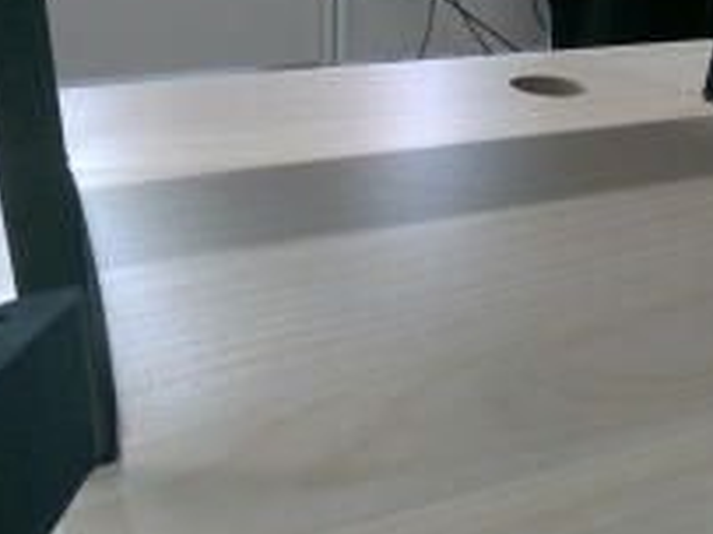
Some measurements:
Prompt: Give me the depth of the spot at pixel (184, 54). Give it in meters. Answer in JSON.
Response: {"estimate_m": 1.47}

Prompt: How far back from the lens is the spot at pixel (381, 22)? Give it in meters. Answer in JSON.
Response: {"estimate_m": 1.57}

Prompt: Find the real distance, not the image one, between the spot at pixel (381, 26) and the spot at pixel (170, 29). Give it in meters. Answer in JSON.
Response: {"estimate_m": 0.43}

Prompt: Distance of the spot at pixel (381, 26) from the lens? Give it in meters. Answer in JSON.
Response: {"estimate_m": 1.58}

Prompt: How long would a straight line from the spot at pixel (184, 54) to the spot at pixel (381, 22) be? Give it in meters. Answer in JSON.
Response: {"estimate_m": 0.41}

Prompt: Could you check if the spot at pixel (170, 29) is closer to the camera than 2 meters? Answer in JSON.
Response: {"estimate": true}

